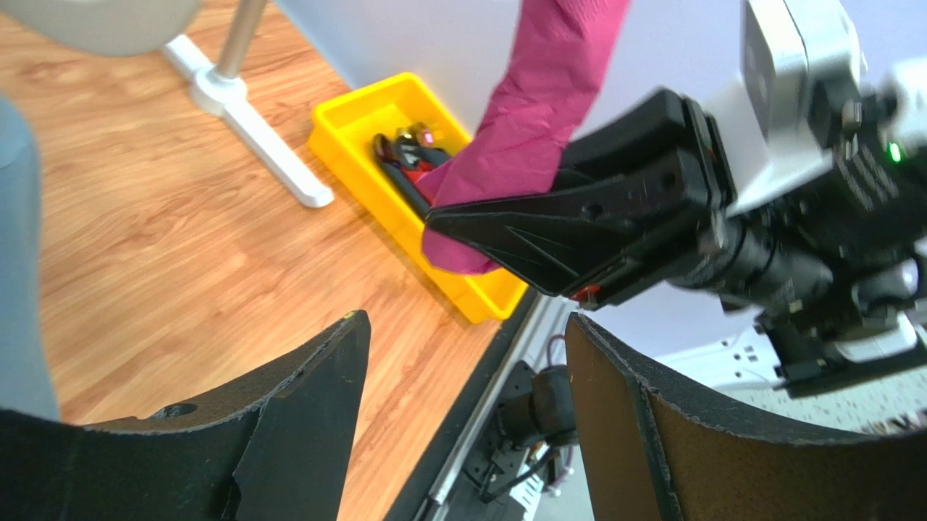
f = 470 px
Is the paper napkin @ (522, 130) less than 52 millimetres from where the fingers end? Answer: no
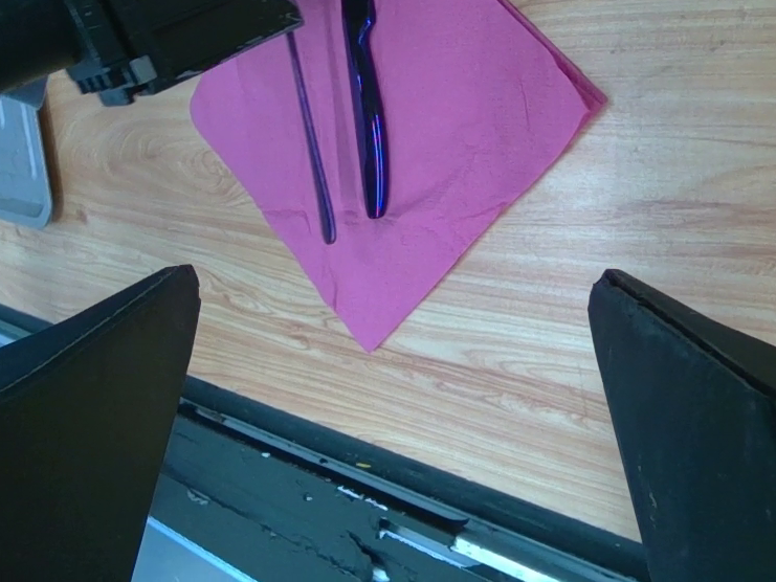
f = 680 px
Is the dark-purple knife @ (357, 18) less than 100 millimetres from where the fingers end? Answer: no
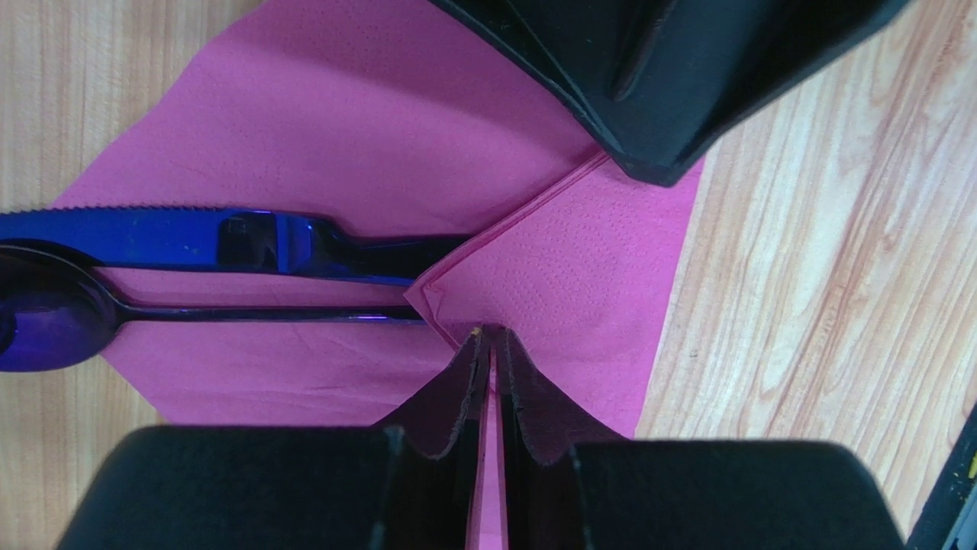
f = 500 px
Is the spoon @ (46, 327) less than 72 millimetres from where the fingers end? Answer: no
